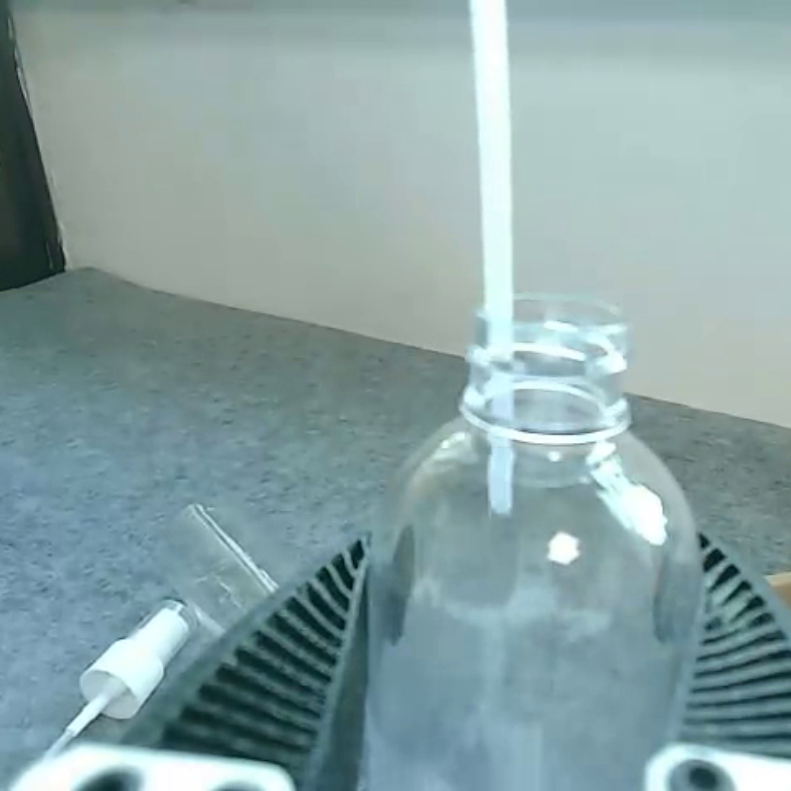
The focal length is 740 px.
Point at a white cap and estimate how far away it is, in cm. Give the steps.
Location: (132, 663)
Edges: (123, 640), (161, 678)
Apparent size = √((161 - 123)² + (678 - 640)²) = 54 px
Real size ≈ 2.0 cm
Distance = focal length × real size / apparent size = 740 × 2.0 / 54 = 27.4 cm
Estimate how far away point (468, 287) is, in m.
0.532
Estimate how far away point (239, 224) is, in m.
0.610
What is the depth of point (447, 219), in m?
0.518
